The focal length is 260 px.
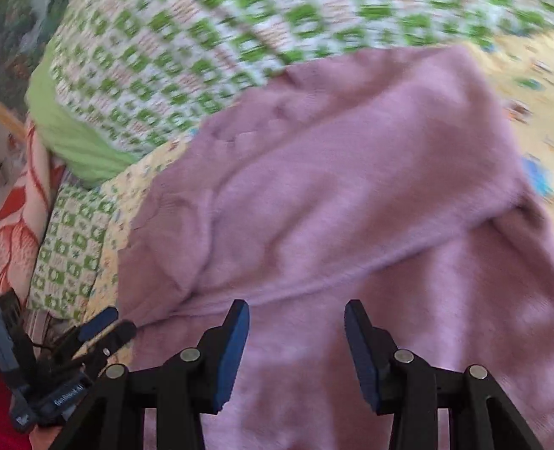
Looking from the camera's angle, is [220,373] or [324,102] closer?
[220,373]

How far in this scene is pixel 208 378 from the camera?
0.069 meters

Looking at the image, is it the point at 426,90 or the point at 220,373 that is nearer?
the point at 220,373

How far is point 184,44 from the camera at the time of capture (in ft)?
0.886

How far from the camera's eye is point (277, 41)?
0.260 m

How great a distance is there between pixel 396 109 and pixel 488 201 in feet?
0.340

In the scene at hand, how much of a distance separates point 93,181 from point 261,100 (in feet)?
1.872

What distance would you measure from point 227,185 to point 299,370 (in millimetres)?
203

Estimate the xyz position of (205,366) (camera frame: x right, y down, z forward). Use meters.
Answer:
(-0.024, 0.045, 0.073)

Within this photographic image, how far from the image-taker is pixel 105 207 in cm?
53.7

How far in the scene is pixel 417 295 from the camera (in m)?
0.142

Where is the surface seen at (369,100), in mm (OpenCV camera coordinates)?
(76, -106, 193)

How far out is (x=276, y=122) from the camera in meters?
0.271

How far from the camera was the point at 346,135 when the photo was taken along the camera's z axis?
0.715 feet

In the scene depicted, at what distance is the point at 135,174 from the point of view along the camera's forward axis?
486 millimetres

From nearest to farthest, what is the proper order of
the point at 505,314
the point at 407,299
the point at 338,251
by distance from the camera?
the point at 505,314 → the point at 407,299 → the point at 338,251

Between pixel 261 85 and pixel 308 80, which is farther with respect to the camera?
pixel 261 85

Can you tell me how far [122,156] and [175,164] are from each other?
0.254 m

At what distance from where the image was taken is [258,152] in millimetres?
276

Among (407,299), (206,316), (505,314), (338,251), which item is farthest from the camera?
(206,316)

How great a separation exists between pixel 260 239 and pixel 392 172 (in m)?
0.128

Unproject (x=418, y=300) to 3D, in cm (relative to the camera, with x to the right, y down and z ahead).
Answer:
(8.7, 4.6, 13.9)

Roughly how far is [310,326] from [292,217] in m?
0.093
